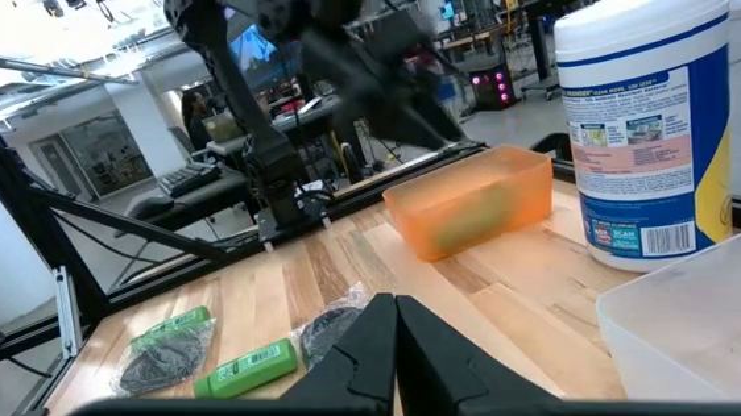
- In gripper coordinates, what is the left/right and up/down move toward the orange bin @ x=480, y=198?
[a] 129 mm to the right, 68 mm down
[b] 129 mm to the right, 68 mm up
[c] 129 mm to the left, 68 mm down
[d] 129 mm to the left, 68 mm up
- [a] 129 mm to the right, 68 mm down
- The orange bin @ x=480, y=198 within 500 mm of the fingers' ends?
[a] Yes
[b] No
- [a] Yes
